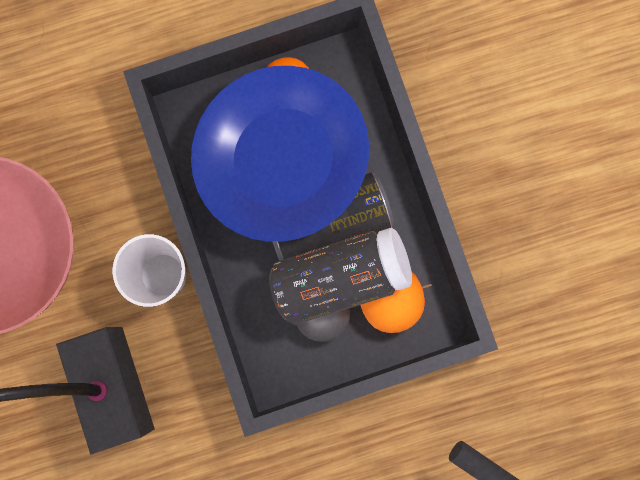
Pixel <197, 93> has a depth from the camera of 42.6 inches.
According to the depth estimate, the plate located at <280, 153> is 39.9 inches from the camera.
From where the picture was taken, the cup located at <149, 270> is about 42.0 inches away.
